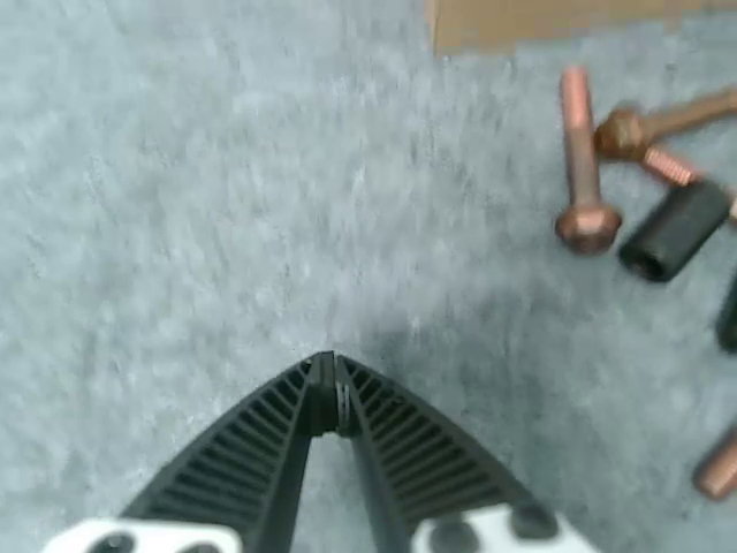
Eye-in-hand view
range to the point at (599, 272):
17.9 centimeters
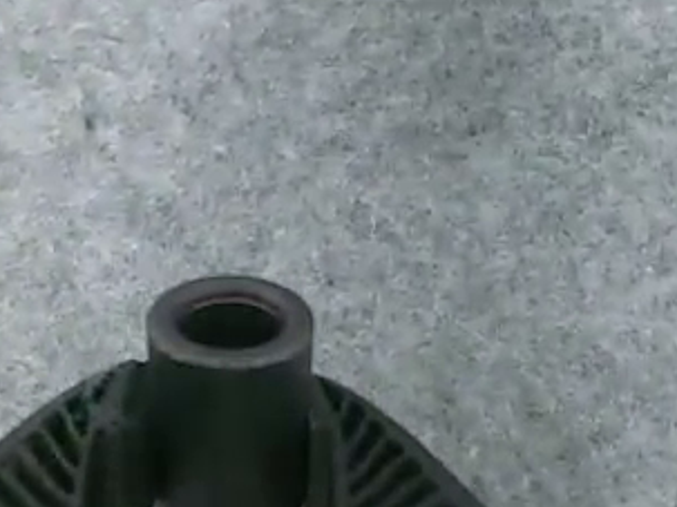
range to the point at (483, 463):
27.3 centimeters
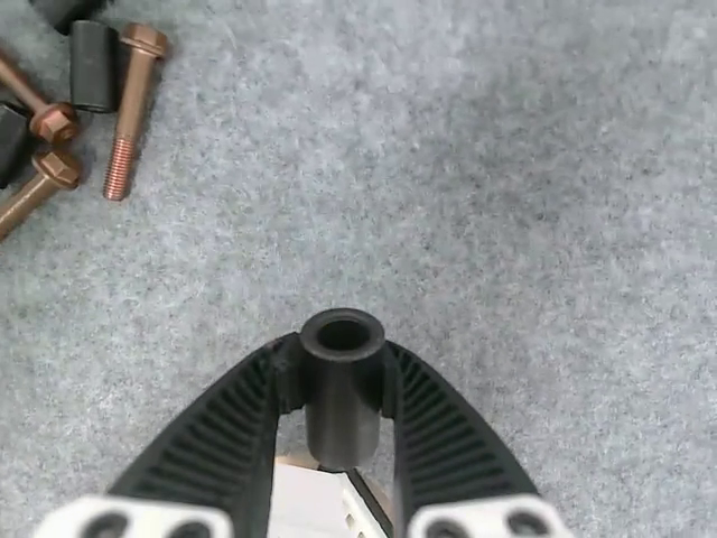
range to the point at (695, 68):
24.2 centimeters
